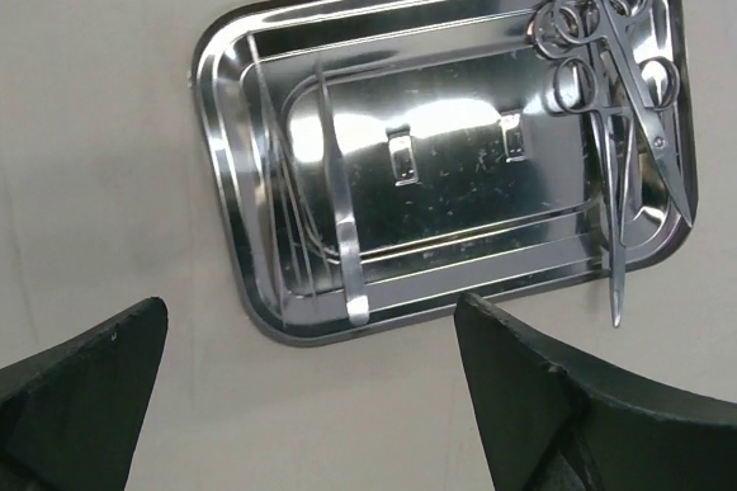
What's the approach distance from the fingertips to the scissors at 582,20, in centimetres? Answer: 15.9 cm
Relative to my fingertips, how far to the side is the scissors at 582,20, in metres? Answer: right by 0.133 m
